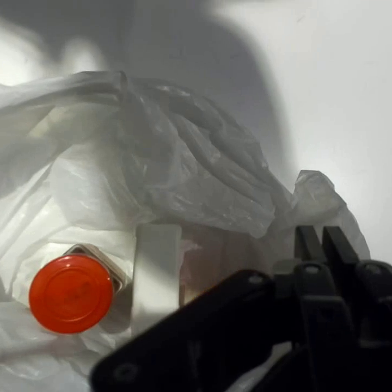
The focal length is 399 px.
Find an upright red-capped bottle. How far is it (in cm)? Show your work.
Position in the image: (71, 294)
Opposite edges: (47, 263), (102, 319)
Size in pixels = √((102 − 47)² + (319 − 263)²) = 78 px
Real size ≈ 4.4 cm
Depth = focal length × real size ÷ size in pixels = 399 × 4.4 ÷ 78 = 22.5 cm
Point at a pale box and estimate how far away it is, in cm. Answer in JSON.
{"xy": [155, 266], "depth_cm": 29.2}
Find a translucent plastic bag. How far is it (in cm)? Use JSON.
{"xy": [203, 169], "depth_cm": 30.7}
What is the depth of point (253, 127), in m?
0.379
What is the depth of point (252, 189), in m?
0.314
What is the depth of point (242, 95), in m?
0.378
